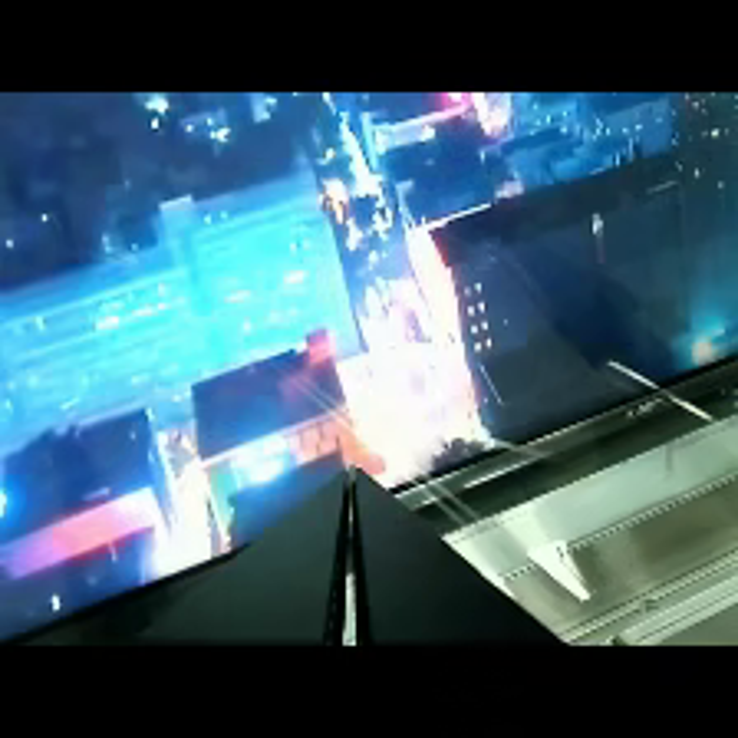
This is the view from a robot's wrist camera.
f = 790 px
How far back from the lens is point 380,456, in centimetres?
Point 380,456 sits about 40.2 centimetres away.
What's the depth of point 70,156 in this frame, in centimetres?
It's 31.6 centimetres away.
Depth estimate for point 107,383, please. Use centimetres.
Roughly 34.8 centimetres from the viewpoint.
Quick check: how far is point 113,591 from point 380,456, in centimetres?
My estimate is 14.4 centimetres.
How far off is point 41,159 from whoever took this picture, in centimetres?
Maybe 31.4 centimetres.
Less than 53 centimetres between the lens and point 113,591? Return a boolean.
True
